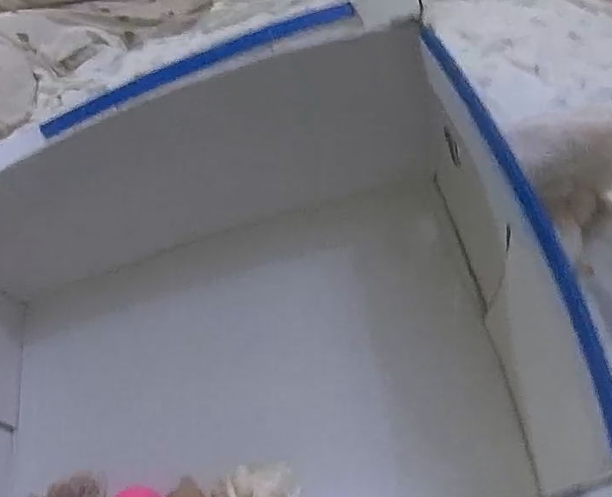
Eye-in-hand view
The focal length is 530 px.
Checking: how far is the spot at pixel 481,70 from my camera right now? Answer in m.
0.571 m

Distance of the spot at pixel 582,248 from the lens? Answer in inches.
12.6 in

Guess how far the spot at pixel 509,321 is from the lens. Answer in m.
0.244 m

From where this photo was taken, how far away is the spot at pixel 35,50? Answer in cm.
101.6 cm

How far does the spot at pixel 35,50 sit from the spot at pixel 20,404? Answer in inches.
38.2 in

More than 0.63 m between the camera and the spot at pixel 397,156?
no

